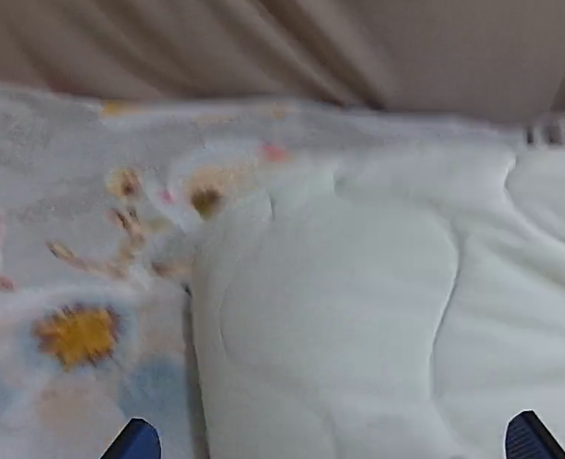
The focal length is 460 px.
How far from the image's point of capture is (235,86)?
592 mm

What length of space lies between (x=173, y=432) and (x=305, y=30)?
495 millimetres

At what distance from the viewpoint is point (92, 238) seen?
0.387 m

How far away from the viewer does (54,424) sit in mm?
233

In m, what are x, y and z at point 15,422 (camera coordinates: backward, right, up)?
(-0.227, -0.167, -0.110)

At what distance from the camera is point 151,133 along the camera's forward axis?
532 millimetres

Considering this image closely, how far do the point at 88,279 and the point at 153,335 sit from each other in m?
0.087

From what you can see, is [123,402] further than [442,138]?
No

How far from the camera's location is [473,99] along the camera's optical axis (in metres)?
0.662

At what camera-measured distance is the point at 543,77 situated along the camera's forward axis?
0.643 metres

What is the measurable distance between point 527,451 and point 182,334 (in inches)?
10.25

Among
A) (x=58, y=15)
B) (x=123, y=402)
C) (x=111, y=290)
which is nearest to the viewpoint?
(x=123, y=402)

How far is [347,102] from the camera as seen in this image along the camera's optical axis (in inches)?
25.38

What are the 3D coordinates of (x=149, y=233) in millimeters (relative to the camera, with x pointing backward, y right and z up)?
(-406, -121, -2)

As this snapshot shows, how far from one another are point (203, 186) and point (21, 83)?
0.322 metres

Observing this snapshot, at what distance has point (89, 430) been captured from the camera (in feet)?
0.770

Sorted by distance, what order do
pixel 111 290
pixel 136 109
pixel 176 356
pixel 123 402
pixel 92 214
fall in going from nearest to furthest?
1. pixel 123 402
2. pixel 176 356
3. pixel 111 290
4. pixel 92 214
5. pixel 136 109

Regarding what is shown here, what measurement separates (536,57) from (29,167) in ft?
2.369

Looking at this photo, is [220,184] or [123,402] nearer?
[123,402]

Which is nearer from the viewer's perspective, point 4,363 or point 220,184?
point 4,363

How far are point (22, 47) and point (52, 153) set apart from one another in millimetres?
166

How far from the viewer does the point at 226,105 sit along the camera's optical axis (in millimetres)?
590

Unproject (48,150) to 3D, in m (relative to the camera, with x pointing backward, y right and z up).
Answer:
(-0.474, -0.269, 0.096)
